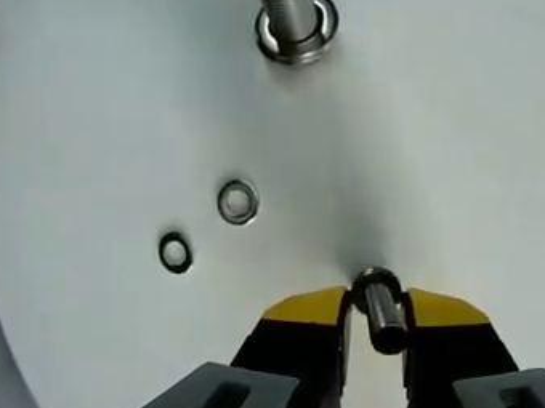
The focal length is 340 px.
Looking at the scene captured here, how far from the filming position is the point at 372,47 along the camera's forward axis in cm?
13.7

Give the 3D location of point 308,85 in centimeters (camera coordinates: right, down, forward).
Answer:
(1.5, -5.2, 14.3)

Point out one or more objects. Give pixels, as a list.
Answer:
- small bolt (377, 292)

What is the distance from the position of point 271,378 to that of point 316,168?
0.09 m

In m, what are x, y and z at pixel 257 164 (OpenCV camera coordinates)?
(-0.007, -0.017, 0.148)

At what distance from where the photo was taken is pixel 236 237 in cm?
15.0

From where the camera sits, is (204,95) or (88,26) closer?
(204,95)

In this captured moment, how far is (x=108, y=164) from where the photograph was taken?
168mm

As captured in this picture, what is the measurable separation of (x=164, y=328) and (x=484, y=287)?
0.496 feet

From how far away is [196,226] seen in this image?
0.507 feet

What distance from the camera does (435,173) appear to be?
0.13 metres

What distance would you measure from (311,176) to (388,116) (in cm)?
4.2

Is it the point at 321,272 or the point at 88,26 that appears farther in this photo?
the point at 88,26

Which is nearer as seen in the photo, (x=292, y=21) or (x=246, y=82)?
(x=292, y=21)

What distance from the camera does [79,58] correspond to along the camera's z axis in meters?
0.18

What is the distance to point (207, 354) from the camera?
15.3 cm

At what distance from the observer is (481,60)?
12.4cm

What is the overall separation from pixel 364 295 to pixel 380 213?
0.04 metres
